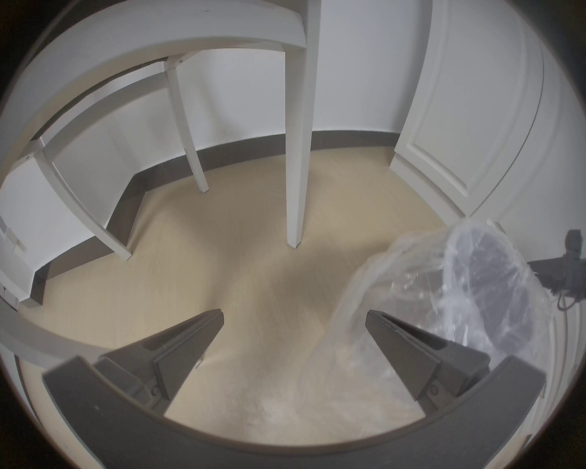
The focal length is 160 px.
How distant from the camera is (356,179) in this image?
547 mm

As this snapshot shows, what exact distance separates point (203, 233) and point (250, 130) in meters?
0.411

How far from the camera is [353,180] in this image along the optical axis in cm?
53.9

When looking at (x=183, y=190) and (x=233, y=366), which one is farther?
(x=183, y=190)

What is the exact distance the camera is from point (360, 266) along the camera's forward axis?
0.348 meters

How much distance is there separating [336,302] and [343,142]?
2.333 ft

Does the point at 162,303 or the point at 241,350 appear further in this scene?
the point at 162,303

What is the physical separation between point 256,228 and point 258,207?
0.259 ft

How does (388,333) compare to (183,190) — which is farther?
(183,190)

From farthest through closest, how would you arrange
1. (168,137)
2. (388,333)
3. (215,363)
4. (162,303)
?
(168,137)
(162,303)
(215,363)
(388,333)

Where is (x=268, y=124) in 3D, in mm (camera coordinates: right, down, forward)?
(-91, -414, 511)

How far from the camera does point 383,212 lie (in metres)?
0.453

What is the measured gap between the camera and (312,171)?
563mm

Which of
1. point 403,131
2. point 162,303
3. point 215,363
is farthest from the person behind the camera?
point 403,131

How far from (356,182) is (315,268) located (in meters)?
0.372

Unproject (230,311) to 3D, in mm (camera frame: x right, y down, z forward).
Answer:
(-124, 152, 282)

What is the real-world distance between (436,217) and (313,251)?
0.501 metres

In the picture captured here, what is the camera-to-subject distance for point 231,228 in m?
0.400

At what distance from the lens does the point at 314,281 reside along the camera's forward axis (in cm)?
32.4

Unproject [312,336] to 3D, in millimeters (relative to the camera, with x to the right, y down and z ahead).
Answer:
(36, 190, 261)

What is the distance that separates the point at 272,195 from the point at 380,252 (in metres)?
0.349

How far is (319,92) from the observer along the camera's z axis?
1.513 feet

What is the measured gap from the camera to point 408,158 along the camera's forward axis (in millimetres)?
496
